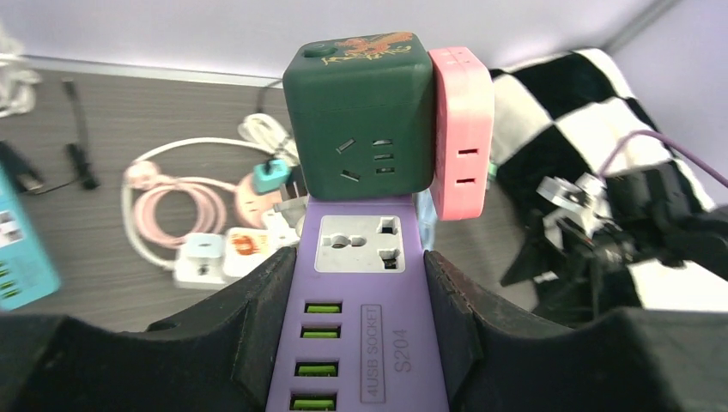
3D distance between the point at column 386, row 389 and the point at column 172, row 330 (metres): 0.059
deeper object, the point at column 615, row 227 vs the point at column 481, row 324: point at column 615, row 227
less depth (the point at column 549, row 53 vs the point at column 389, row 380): point at column 389, row 380
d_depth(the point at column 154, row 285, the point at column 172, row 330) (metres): 0.382
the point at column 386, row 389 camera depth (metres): 0.099
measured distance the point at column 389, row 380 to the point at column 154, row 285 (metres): 0.436
